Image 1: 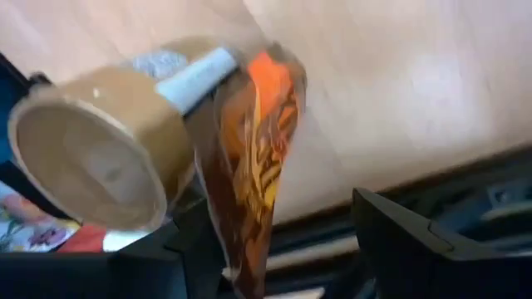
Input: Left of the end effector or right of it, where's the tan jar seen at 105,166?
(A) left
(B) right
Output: A
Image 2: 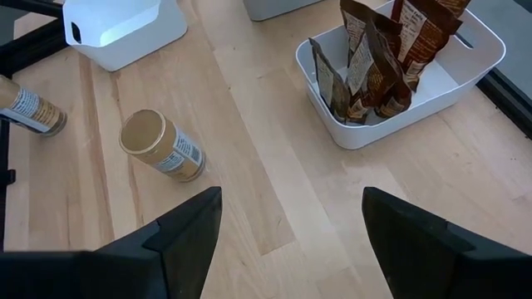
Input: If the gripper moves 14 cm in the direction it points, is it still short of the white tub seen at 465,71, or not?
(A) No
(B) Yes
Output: B
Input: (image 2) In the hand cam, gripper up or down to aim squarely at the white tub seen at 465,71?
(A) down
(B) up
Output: B
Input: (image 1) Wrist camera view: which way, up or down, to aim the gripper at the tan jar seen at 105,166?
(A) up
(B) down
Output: A
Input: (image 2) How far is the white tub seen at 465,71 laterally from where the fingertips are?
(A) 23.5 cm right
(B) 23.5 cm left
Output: A
